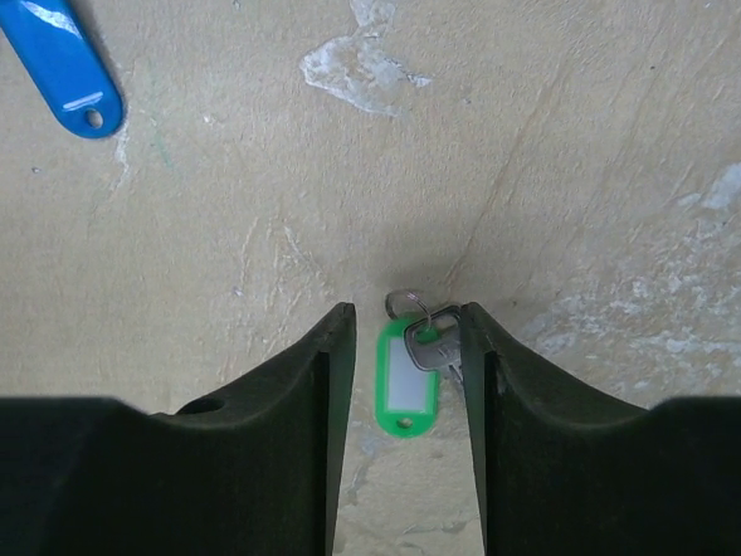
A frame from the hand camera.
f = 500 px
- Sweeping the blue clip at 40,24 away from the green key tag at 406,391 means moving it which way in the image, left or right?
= left
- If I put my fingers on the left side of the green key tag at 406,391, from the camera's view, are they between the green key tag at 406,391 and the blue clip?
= yes
